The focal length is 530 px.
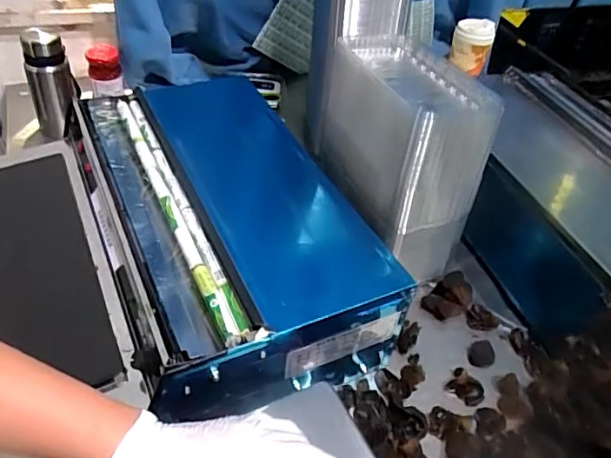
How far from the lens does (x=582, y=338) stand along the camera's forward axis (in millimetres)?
689

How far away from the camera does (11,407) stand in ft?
1.197

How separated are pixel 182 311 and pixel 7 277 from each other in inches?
27.32

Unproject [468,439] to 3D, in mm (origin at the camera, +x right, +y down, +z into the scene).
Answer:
(187, 243, 613)

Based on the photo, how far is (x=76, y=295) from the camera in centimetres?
110.1

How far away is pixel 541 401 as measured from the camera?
2.181 ft

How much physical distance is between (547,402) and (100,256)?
1.895ft

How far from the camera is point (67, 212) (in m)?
1.003

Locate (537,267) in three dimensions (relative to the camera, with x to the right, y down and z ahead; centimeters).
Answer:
(33.6, 5.5, 76.7)

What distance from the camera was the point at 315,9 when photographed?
1.168m

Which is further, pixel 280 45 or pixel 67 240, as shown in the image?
pixel 280 45

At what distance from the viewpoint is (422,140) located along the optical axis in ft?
2.018

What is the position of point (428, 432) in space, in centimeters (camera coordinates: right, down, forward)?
(14.4, 23.7, 62.0)

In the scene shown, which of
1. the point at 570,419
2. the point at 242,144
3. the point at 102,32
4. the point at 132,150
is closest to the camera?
the point at 570,419

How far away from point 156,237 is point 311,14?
31.26 inches

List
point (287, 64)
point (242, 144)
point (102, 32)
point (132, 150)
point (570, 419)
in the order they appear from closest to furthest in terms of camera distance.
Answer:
point (570, 419) < point (132, 150) < point (242, 144) < point (102, 32) < point (287, 64)

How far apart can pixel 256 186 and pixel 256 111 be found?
11.7 cm

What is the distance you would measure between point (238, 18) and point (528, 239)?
0.783 metres

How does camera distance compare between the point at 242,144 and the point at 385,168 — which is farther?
the point at 242,144

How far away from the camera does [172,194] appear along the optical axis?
648 millimetres

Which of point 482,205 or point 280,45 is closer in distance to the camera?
point 482,205

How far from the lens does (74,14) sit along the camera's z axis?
1.067m

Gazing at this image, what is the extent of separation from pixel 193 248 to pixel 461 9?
128.0 cm
